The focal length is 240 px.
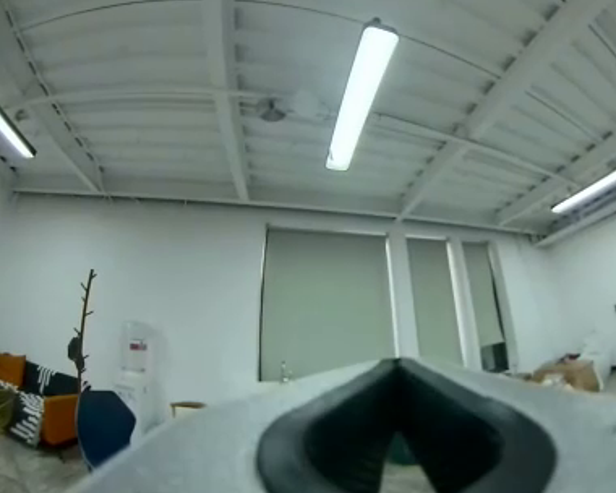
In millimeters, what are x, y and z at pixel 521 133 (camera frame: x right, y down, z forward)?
(1920, -1094, 1579)

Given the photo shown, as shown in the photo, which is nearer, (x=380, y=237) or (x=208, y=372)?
(x=208, y=372)

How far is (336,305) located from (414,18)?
2.69 meters

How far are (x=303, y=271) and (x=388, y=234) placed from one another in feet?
3.93

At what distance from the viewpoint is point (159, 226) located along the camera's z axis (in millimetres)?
2821

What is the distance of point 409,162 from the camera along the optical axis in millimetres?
2262

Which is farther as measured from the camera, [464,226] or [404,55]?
[464,226]

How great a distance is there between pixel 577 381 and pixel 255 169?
12.134 ft

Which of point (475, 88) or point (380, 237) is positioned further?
point (380, 237)

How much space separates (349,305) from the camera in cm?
278.6

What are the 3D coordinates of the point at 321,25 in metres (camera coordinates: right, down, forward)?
(-0.011, -1.289, 1.162)

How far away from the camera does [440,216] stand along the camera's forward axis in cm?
293.6

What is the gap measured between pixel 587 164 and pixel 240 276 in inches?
162.89

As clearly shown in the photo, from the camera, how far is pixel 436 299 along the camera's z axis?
9.427 ft

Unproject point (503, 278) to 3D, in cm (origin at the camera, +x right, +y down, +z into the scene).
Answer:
(286.6, 51.8, 287.5)

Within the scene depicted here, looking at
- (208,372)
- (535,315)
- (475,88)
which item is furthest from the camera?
(535,315)

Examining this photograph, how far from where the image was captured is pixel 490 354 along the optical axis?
278.7 cm

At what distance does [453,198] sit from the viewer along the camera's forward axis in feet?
9.06

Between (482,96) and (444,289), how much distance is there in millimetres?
2442

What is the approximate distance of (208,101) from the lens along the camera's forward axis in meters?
1.76

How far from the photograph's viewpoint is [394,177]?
2.52 meters

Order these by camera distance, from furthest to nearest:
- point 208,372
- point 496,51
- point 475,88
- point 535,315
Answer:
point 535,315 > point 208,372 > point 475,88 > point 496,51

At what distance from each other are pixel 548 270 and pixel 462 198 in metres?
2.54
